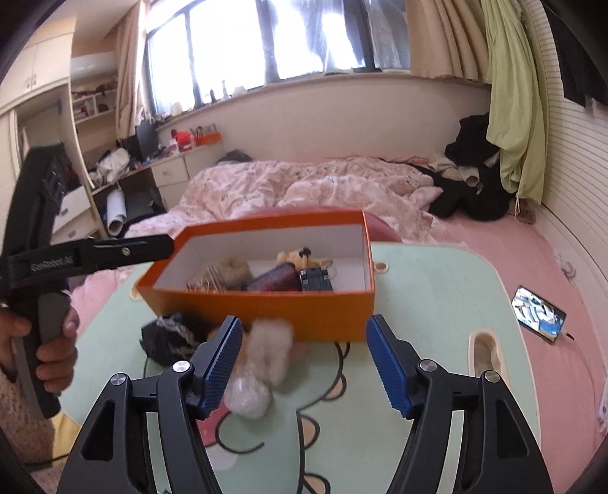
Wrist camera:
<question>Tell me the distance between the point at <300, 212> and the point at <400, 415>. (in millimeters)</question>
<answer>230 mm.</answer>
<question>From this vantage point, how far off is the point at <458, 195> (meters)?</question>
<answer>0.699 m.</answer>
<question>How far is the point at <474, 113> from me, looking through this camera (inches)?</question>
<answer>34.0 in.</answer>
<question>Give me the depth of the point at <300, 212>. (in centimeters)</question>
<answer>26.9 cm.</answer>
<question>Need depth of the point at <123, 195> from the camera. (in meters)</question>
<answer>1.479 m.</answer>
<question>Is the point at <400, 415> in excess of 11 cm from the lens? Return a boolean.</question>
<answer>True</answer>
